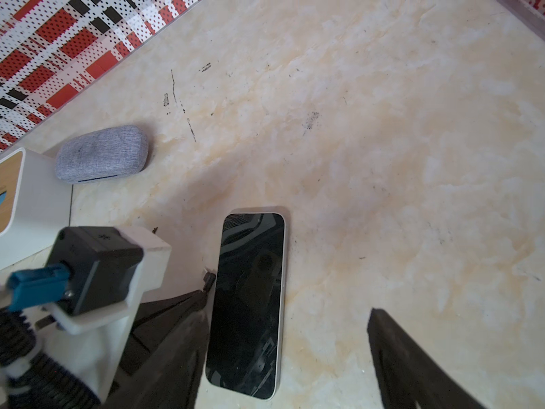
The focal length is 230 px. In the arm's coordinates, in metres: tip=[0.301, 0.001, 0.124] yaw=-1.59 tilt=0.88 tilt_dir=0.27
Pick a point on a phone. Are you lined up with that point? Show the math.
Phone: at (243, 361)
Where the gripper would land if lowered vertically: (330, 313)
Error right in the picture ≈ -0.080 m
Error up in the picture ≈ -0.039 m
Picture right, in the arm's axes = (cos(yaw), sin(yaw)) = (cos(-1.59), sin(-1.59)) = (-0.019, -1.000)
Picture up, in the arm's axes = (-sin(yaw), cos(yaw)) = (1.000, -0.019)
Move = error right · picture right + error up · picture up = -0.080 · (-0.019, -1.000) + (-0.039) · (1.000, -0.019) = (-0.037, 0.081) m
New position = tip + move = (0.301, 0.001) + (-0.037, 0.081) = (0.264, 0.082) m
Length of the move = √((-0.037)² + 0.081²) = 0.089 m
Lined up (within 0.02 m)? 0.089 ≥ 0.02, so no
